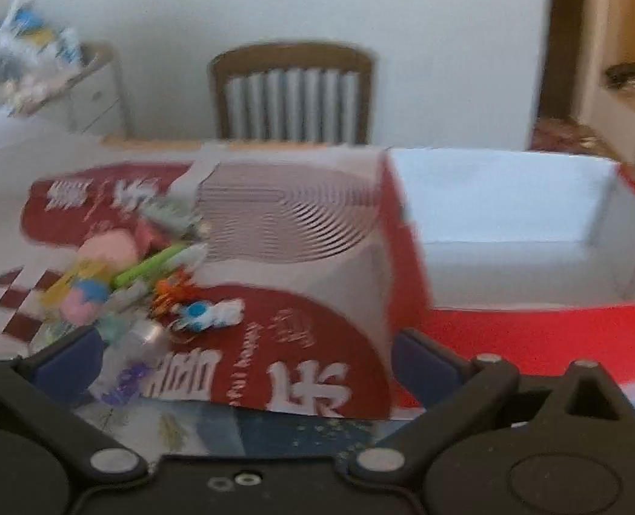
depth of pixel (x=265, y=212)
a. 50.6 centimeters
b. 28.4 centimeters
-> a
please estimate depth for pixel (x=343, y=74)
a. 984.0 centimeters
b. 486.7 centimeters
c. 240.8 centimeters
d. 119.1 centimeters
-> d
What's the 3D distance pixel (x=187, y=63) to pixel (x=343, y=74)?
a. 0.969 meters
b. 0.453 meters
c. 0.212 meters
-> b
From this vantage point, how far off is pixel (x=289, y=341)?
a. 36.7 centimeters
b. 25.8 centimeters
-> a
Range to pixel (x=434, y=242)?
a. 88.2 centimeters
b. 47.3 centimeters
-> b
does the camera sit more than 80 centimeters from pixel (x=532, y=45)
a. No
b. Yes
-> b
